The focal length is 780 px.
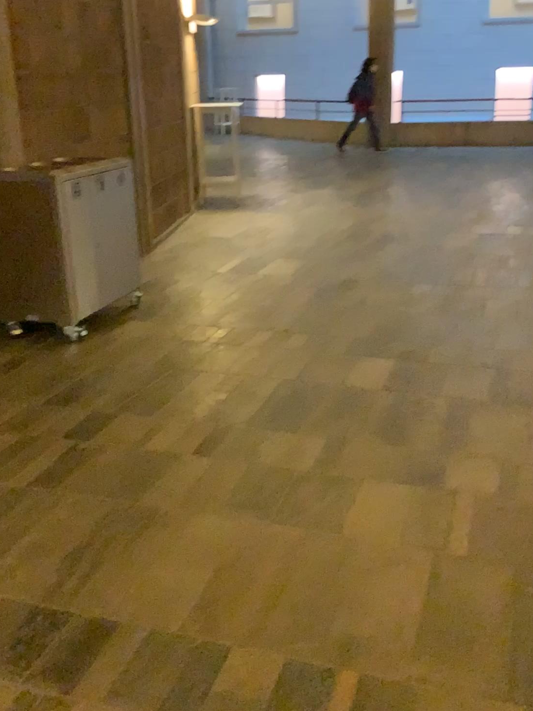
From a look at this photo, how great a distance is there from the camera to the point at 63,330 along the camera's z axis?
15.7 feet

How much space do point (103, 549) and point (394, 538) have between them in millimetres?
995

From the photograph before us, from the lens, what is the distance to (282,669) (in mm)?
2119

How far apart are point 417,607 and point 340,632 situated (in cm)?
26

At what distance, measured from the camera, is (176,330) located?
4912 millimetres

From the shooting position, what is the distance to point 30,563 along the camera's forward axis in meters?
2.60

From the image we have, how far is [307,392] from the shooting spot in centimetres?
390

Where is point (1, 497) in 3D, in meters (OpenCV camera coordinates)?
(-1.02, 0.55, 3.01)

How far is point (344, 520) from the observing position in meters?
2.81

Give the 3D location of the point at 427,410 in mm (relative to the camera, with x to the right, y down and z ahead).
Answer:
(761, 258, 3674)

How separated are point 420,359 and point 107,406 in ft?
5.64

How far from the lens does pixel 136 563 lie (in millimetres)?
2580

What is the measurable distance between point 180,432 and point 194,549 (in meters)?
0.91

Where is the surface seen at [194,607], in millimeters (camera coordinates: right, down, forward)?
(-216, 754, 2367)

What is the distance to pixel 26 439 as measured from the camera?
11.4 ft

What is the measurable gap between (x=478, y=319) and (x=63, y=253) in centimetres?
259

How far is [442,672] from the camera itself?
209cm
